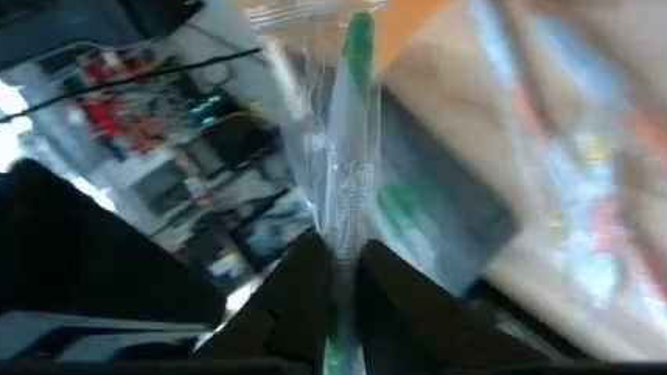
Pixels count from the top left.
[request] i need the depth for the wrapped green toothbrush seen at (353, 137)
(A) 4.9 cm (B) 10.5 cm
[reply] B
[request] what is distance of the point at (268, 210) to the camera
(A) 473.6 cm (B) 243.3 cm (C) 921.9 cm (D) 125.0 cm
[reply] A
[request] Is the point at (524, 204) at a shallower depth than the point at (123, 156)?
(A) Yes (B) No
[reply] A
